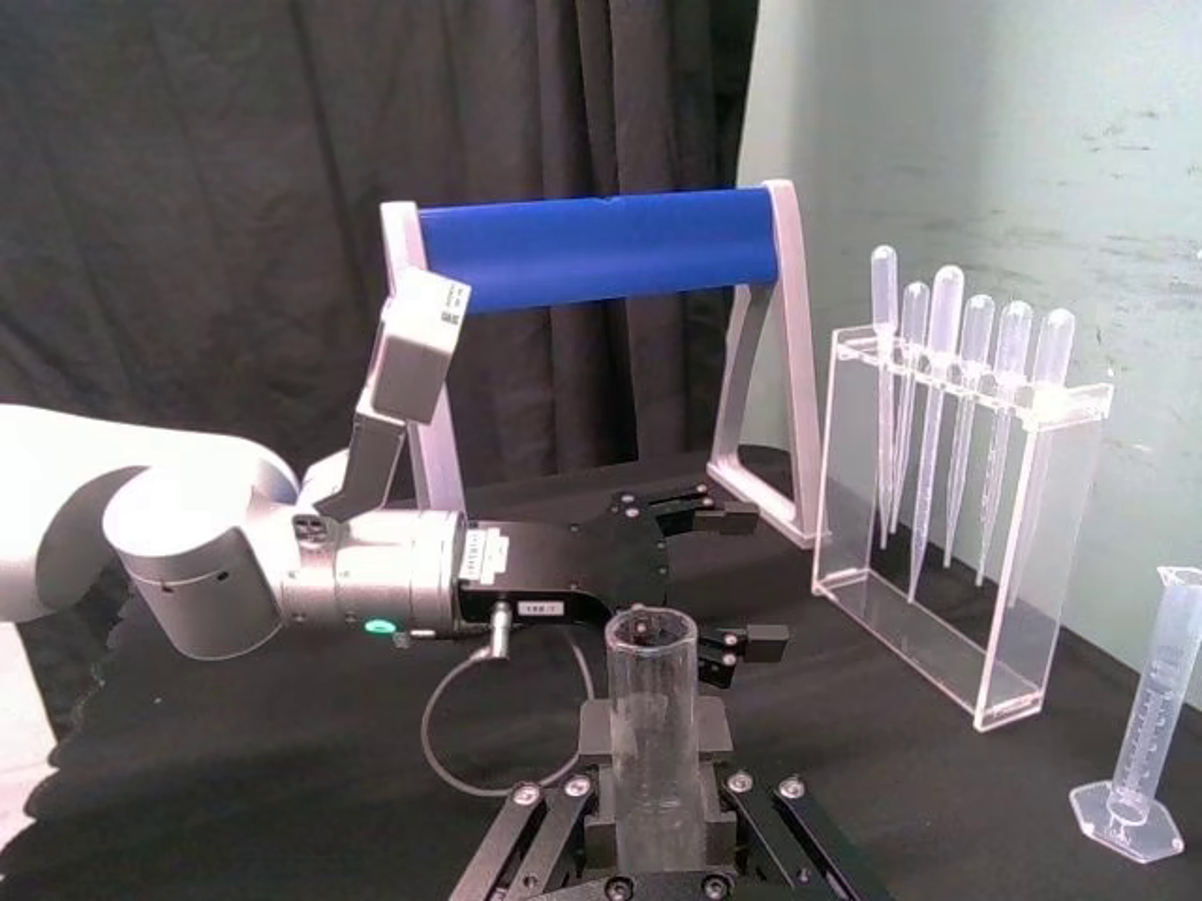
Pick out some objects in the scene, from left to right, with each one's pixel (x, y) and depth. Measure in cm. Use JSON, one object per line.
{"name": "clear plastic pipette", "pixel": [883, 259], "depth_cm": 42.6}
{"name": "clear plastic pipette", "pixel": [915, 303], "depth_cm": 41.9}
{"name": "clear plastic pipette", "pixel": [947, 290], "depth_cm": 39.3}
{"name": "clear plastic pipette", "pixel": [979, 308], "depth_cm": 37.7}
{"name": "clear acrylic rack", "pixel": [990, 654], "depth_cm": 38.2}
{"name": "clear plastic pipette", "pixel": [1015, 321], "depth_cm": 35.6}
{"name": "clear plastic pipette", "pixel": [1054, 346], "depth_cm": 34.0}
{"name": "clear plastic pipette", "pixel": [1122, 813], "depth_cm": 33.6}

